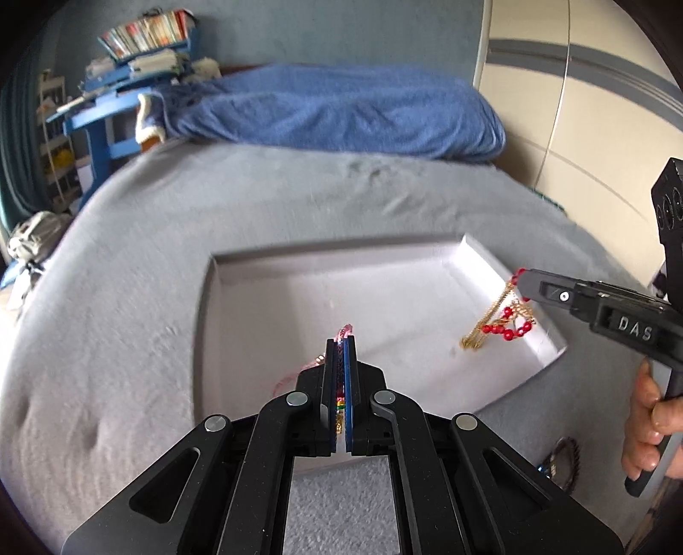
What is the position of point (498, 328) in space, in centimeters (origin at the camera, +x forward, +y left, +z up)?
(17.3, -12.0, -3.5)

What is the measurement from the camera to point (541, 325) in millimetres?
202

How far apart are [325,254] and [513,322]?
180 mm

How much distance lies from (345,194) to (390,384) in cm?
34.9

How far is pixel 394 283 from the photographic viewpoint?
0.869 feet

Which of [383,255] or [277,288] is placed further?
[383,255]

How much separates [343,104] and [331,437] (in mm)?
937

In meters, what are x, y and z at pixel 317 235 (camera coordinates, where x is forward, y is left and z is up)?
(0.334, 0.031, 0.061)

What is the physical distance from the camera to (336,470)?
5.09 inches

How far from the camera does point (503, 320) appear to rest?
0.560 feet

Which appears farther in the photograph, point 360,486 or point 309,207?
point 309,207

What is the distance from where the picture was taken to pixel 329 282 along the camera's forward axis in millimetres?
257

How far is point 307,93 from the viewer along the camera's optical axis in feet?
2.601

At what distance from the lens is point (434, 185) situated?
0.559 meters

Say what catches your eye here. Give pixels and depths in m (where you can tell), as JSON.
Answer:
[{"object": "red-bead gold chain", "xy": [508, 324]}, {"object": "blue blanket", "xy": [332, 115], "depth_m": 0.740}, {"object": "white tray", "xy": [238, 299], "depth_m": 0.227}]

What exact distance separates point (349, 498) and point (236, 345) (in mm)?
139

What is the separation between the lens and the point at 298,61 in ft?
3.721

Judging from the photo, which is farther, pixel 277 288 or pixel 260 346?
pixel 277 288
